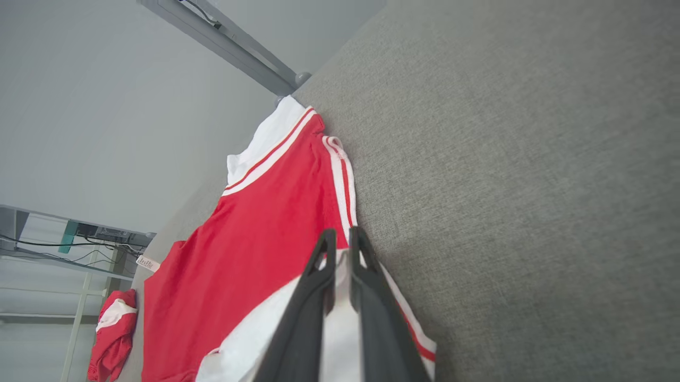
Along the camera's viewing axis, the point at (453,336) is 12.0 centimetres out.
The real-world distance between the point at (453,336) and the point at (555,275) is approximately 5.1 centimetres.
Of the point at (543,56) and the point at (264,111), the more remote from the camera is the point at (264,111).
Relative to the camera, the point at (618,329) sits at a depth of 8.7 centimetres.
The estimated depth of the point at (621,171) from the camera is 10.0 centimetres.
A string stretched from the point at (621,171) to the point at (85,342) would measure 282.3 centimetres.
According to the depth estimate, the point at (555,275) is 10.4 centimetres from the camera.
